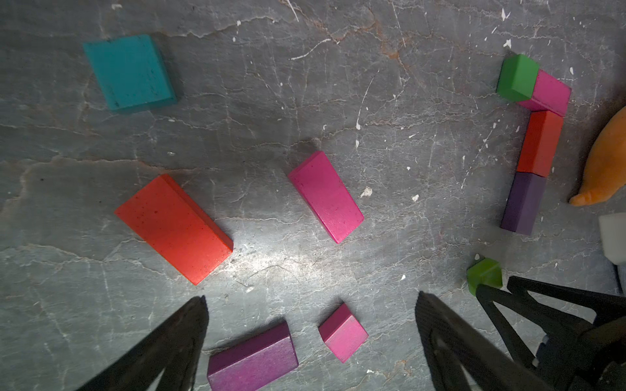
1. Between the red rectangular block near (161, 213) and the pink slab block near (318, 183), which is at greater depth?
The pink slab block
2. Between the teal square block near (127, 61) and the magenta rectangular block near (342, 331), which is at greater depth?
The magenta rectangular block
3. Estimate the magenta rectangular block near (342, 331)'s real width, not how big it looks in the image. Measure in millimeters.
About 34 millimeters
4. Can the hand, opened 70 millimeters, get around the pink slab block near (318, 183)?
Yes
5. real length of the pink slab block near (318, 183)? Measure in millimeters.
About 61 millimeters
